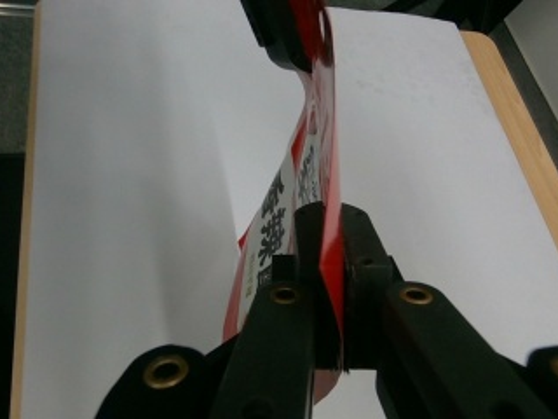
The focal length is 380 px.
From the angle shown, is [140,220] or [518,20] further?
[518,20]

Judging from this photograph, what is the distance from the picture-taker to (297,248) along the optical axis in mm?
89

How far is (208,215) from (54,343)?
0.14m

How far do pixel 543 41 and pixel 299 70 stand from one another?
1640 mm

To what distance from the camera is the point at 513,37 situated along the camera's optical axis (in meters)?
1.47

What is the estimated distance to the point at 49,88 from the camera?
33.5cm

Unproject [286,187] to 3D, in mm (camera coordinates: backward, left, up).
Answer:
(-166, -4, 9)

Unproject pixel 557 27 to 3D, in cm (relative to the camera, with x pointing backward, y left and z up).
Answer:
(-130.5, -99.7, 65.3)

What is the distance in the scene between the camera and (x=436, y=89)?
1.494ft

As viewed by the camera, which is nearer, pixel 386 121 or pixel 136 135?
pixel 136 135

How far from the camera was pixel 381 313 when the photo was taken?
0.07 m

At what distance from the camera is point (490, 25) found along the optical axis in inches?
51.16

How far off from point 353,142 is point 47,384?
0.32 meters

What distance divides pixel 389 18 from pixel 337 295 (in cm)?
50.5

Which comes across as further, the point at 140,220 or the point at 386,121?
the point at 386,121

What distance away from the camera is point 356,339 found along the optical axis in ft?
0.25

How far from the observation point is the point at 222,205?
1.077ft

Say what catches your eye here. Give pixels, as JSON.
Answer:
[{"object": "packet", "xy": [309, 164]}]
